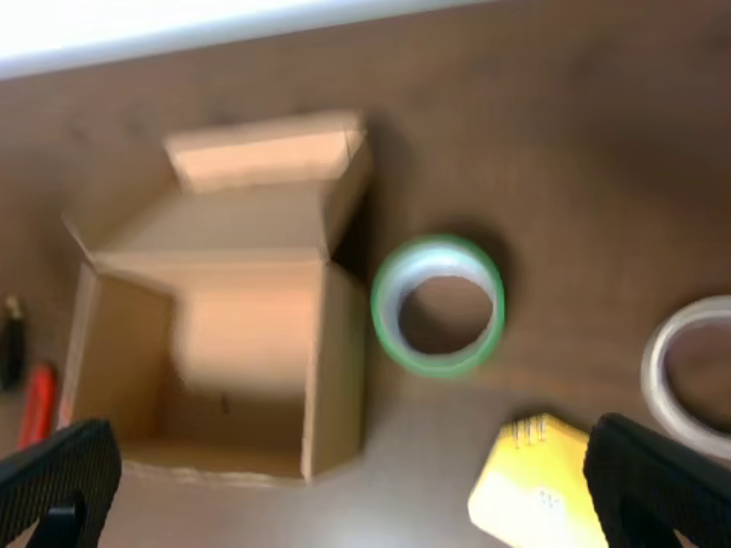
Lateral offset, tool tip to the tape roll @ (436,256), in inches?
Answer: 2.4in to the right
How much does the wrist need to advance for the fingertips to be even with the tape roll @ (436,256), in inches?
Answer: About 10.1in
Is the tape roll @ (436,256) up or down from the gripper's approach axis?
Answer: Down
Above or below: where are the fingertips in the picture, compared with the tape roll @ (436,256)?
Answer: Below
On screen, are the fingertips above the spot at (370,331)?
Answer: No
